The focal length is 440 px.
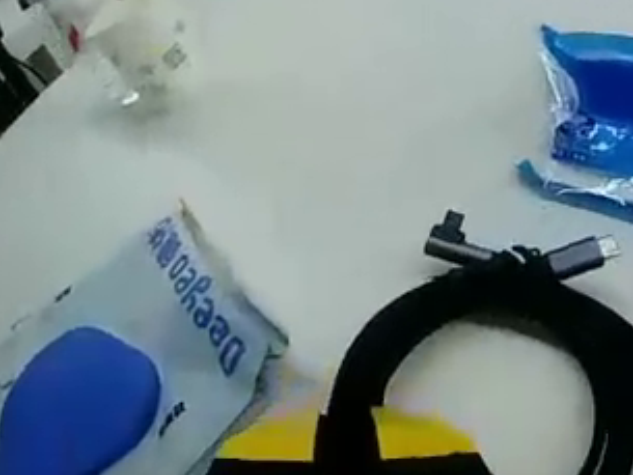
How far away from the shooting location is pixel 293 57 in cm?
29.0

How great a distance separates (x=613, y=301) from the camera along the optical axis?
12.3 centimetres

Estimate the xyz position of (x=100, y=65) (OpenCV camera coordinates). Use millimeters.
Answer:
(-176, -137, 304)

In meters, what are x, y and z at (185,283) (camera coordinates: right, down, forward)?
(-0.051, 0.018, 0.167)

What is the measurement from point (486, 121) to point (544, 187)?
0.168 feet

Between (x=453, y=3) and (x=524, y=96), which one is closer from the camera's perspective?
(x=524, y=96)

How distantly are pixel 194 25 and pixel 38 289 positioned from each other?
31.7 centimetres

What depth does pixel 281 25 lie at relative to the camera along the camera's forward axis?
13.20 inches

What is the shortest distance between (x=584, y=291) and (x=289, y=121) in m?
0.175

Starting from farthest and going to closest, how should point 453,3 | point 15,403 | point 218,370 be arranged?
point 453,3 > point 15,403 > point 218,370

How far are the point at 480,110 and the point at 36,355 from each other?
253 mm

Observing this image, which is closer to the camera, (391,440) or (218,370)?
(391,440)

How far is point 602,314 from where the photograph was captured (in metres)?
0.115

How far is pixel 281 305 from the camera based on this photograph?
0.167 m

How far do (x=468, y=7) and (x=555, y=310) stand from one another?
0.780 ft

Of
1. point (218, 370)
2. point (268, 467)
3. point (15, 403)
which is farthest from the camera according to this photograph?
point (15, 403)

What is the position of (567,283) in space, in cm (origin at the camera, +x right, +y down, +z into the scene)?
(8.6, 1.6, 13.4)

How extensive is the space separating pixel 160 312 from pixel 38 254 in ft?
0.483

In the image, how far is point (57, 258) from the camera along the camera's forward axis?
240mm

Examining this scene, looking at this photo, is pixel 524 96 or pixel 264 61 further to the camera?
pixel 264 61

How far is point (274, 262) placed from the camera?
0.181 meters

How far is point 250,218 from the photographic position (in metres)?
0.202

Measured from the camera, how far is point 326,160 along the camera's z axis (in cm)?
20.9
